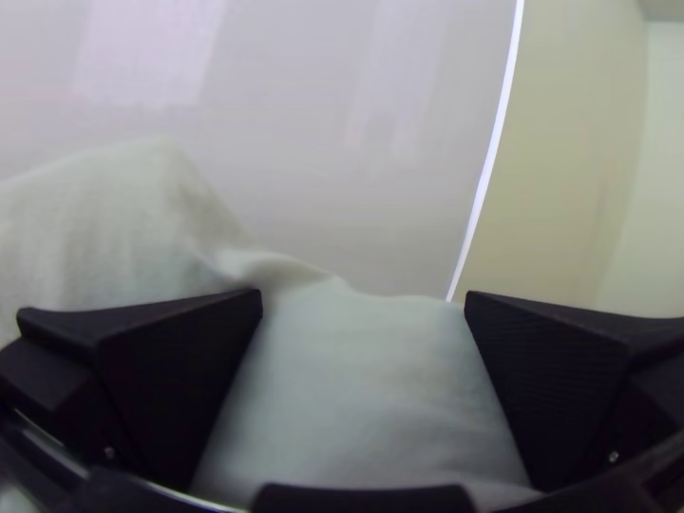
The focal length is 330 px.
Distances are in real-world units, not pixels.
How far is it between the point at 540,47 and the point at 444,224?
407 millimetres

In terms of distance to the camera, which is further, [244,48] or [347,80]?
[347,80]

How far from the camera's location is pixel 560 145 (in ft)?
1.865

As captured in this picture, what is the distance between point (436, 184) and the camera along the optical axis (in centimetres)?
50.6

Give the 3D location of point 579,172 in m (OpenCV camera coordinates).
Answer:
(0.590, -0.193, 0.634)

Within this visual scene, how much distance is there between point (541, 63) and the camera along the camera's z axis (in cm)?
45.9

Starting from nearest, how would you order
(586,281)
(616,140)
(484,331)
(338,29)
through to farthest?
(484,331) < (338,29) < (616,140) < (586,281)

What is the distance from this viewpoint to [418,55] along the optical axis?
393 millimetres

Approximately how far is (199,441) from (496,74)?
0.599m

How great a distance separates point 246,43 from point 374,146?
0.227 m

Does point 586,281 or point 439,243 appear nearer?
point 439,243

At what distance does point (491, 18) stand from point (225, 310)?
0.580 m

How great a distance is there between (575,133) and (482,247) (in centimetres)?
36.5

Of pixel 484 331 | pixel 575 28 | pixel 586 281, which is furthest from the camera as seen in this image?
pixel 586 281

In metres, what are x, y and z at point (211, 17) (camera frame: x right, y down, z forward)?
(-0.163, -0.275, 0.287)

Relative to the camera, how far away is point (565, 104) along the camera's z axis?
523mm

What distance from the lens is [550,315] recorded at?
6.0 centimetres

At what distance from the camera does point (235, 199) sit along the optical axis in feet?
1.329

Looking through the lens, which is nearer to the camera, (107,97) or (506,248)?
(107,97)

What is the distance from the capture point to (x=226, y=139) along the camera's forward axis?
36.7cm

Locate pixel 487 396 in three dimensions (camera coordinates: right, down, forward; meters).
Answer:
(0.040, 0.041, 0.081)

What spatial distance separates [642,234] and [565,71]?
0.873m

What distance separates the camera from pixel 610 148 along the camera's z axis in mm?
651
